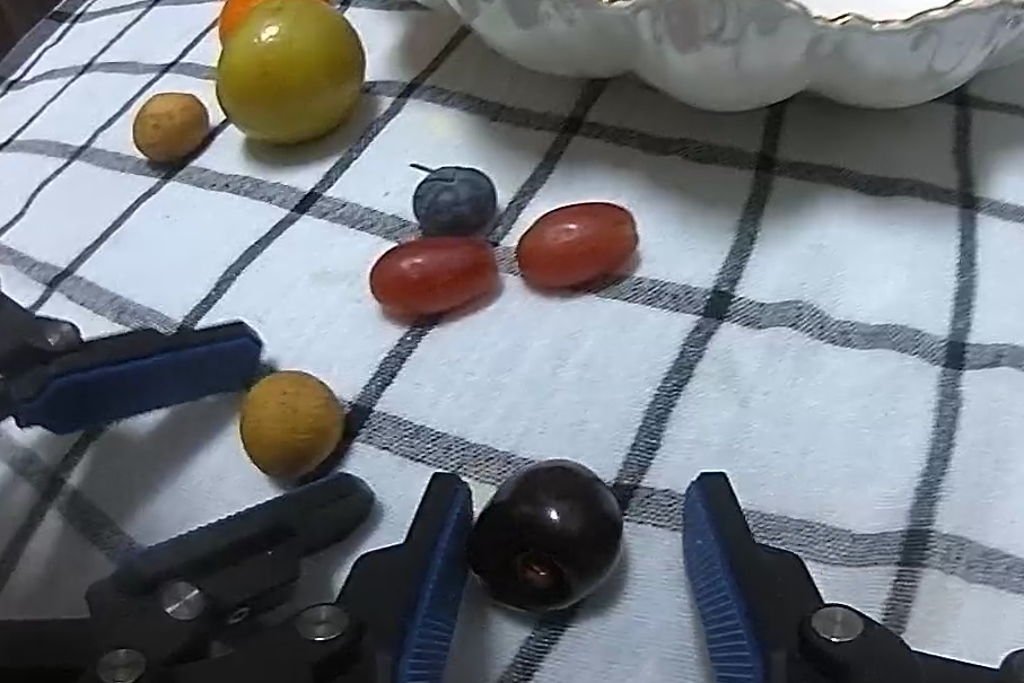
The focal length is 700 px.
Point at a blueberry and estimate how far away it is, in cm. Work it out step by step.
Pixel: (457, 202)
Edge pixels: (413, 200), (497, 200)
Size in pixels = 497 − 413 = 84 px
True size ≈ 2.2 cm
Distance = focal length × true size ÷ size in pixels = 700 × 2.2 ÷ 84 = 18.3 cm
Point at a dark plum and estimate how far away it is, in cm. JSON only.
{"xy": [545, 539], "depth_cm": 10.8}
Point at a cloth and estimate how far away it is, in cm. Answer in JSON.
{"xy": [972, 344], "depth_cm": 14.9}
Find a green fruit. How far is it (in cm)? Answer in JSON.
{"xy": [295, 64], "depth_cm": 18.1}
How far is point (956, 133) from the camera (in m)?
0.194
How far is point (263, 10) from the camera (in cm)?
18.2
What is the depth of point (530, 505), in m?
0.110
